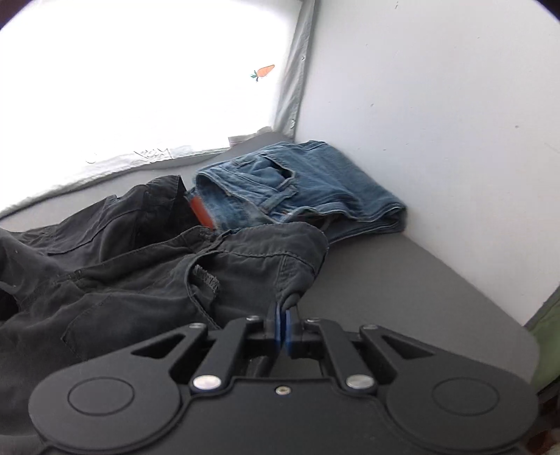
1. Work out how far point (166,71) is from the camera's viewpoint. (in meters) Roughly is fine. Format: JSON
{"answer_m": 0.41}
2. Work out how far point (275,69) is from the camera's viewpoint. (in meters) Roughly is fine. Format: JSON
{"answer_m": 0.55}
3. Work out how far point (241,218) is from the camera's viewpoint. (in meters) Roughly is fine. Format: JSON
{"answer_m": 0.29}
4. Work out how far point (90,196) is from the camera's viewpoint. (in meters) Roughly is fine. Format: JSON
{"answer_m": 0.41}
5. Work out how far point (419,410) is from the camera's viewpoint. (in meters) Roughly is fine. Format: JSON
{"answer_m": 0.04}
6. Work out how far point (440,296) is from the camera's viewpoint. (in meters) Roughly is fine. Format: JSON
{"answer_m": 0.33}
